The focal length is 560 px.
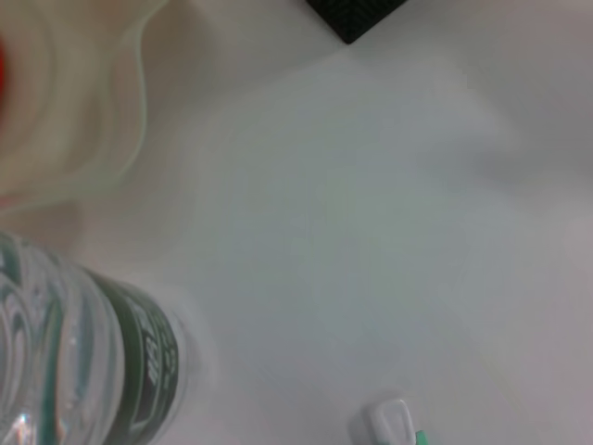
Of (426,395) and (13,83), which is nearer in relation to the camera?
(426,395)

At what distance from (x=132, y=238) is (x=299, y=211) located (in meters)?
0.066

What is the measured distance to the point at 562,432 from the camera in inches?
7.83

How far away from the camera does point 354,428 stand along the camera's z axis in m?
0.202

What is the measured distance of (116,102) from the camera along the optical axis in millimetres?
233

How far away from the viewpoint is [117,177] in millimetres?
227

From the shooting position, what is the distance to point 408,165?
225 mm

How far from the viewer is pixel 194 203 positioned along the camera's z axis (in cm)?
22.4

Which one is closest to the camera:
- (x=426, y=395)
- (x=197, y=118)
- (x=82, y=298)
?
(x=82, y=298)

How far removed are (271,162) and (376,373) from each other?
0.297ft

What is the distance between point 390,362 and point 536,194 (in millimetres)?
86

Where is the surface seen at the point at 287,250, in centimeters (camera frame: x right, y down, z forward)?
(-0.1, 1.0, 21.8)

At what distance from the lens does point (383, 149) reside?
0.743 feet

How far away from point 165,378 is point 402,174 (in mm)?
121

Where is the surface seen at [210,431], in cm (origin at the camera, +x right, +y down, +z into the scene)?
(-2.8, 7.4, 20.4)

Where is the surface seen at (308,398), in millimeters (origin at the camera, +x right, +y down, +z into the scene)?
(6, 63, 205)

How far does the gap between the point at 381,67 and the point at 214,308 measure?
4.71 inches

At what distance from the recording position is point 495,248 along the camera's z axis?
0.215 m

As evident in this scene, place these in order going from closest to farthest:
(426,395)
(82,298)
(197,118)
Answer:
(82,298)
(426,395)
(197,118)

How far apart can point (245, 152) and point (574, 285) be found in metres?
0.135

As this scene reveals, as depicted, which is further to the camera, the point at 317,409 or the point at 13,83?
the point at 13,83

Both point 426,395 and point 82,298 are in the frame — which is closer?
point 82,298

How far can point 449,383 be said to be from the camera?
8.04 inches
